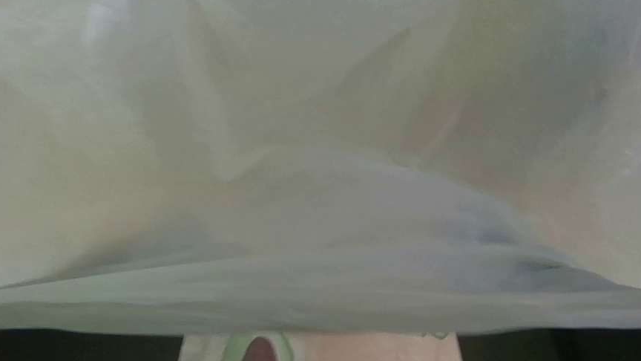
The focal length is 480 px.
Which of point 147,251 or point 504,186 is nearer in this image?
point 147,251

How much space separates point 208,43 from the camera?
187 millimetres

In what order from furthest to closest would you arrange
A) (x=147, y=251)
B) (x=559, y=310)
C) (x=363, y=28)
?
(x=363, y=28), (x=147, y=251), (x=559, y=310)

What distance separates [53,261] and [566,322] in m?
0.199

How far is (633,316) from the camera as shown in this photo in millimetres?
65

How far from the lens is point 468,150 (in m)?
0.200

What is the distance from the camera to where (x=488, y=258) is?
111 mm

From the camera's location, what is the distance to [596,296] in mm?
79

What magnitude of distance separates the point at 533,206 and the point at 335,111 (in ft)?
0.302

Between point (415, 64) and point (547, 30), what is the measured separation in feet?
0.166

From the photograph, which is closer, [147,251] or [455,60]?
[147,251]

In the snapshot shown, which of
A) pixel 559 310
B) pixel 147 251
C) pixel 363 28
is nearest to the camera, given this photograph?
pixel 559 310

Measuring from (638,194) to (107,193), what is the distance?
0.726 feet

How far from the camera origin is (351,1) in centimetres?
17.6

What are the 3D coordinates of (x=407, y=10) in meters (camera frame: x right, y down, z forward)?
(0.033, -0.064, 0.178)

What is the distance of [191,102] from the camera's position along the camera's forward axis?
0.193 metres

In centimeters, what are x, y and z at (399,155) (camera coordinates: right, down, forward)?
(3.3, -1.1, 20.2)

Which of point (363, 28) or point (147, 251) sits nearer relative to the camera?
point (147, 251)

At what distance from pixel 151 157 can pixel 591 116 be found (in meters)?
0.180

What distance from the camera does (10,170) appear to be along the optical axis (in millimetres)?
201

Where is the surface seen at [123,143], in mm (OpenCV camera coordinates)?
(-82, -15, 198)

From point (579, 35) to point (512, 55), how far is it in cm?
2.4

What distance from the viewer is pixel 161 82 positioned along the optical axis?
7.51 inches
